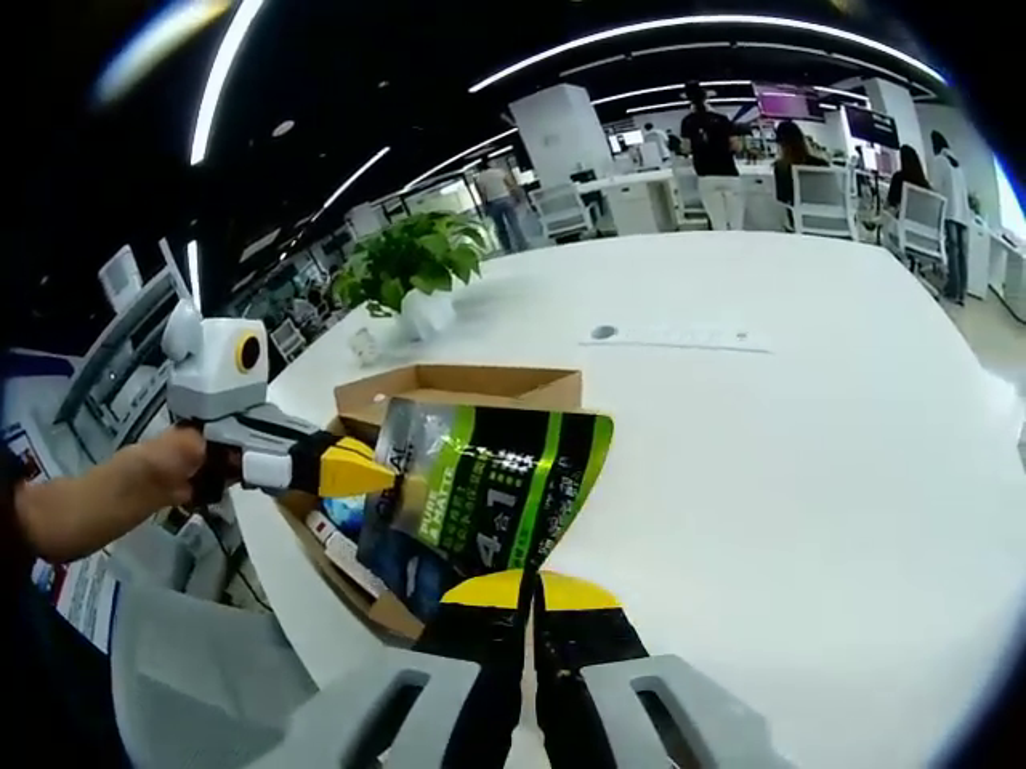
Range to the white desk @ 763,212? 1882 millimeters
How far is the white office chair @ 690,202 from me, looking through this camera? 2236 millimeters
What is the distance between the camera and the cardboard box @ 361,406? 454 millimeters
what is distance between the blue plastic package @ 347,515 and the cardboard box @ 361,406 178 millimeters
